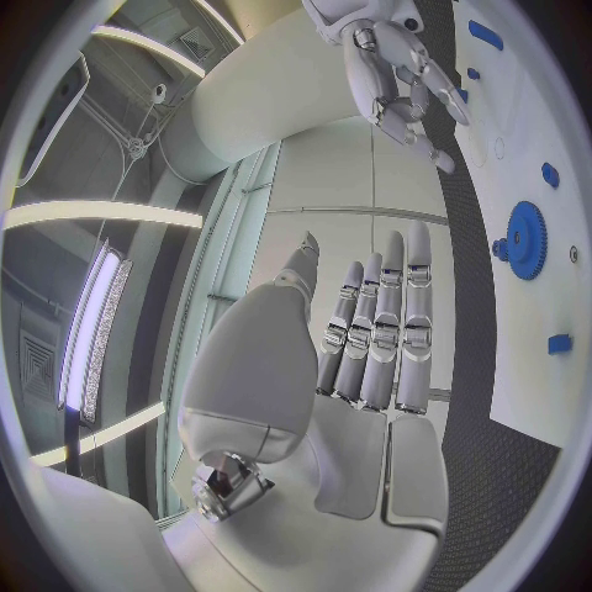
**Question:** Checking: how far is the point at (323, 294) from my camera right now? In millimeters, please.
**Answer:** 1005 millimeters

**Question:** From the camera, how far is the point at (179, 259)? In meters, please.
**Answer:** 1.657 meters

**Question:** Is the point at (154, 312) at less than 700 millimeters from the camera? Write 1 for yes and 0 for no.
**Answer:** 0

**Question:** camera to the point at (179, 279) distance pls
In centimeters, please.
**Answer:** 156.1 centimeters

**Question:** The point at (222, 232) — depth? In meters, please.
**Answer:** 1.861 meters

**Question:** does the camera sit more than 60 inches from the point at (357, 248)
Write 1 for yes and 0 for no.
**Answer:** 0

